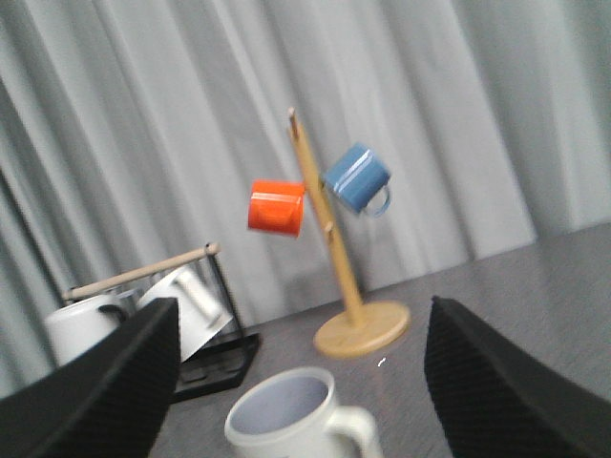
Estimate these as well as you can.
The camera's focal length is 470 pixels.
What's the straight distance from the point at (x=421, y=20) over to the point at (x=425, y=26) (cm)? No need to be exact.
It's about 1 cm.
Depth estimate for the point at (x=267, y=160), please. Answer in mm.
778 mm from the camera.
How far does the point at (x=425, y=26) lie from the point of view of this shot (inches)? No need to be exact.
It's about 27 in away.
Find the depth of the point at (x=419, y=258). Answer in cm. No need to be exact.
77 cm.
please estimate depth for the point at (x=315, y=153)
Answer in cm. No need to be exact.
It's roughly 78 cm from the lens.
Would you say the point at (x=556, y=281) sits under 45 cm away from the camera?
nope
